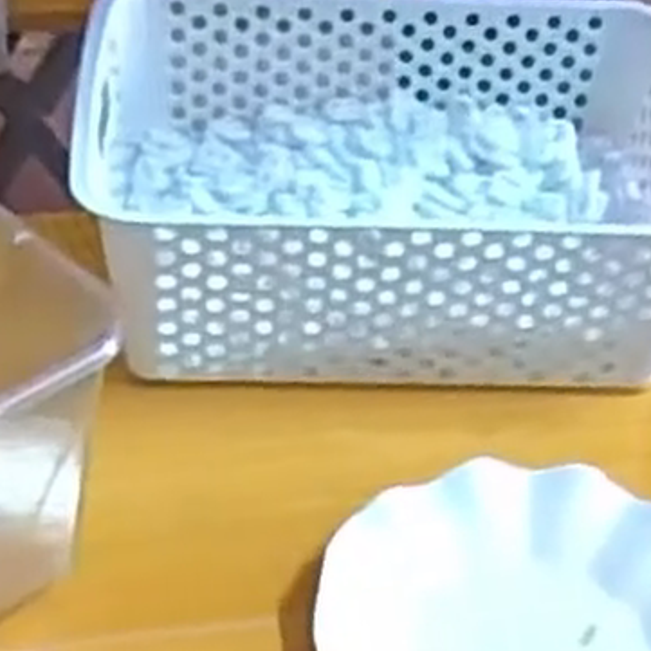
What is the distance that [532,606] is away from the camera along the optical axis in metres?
0.598

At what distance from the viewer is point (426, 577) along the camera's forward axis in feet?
1.953

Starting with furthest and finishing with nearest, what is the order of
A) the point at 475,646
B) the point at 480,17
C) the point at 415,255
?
the point at 480,17 > the point at 415,255 > the point at 475,646

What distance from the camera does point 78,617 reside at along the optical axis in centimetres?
75.1

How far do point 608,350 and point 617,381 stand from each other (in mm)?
19

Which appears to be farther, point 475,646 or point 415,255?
point 415,255

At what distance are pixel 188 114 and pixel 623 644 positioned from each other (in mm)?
377

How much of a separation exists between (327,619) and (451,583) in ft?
0.204

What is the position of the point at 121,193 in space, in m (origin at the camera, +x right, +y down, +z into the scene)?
(-0.107, -0.069, 0.751)

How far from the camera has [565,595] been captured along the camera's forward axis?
603 millimetres

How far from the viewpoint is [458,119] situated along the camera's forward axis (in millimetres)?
786

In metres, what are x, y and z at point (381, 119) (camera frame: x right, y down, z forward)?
(0.031, -0.112, 0.781)

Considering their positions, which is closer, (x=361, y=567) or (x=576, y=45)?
(x=361, y=567)

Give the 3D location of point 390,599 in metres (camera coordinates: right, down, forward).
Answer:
(0.027, 0.115, 0.583)

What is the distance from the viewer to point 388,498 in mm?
613

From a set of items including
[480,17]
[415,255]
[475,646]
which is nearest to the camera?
[475,646]

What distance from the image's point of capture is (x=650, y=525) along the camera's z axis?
2.034 feet

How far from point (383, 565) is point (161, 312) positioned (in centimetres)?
16.0

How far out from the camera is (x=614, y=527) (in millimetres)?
623

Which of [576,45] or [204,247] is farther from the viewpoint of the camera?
[576,45]

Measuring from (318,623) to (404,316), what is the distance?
0.165 m

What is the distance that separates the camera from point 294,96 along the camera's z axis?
789mm

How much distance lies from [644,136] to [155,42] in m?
0.270
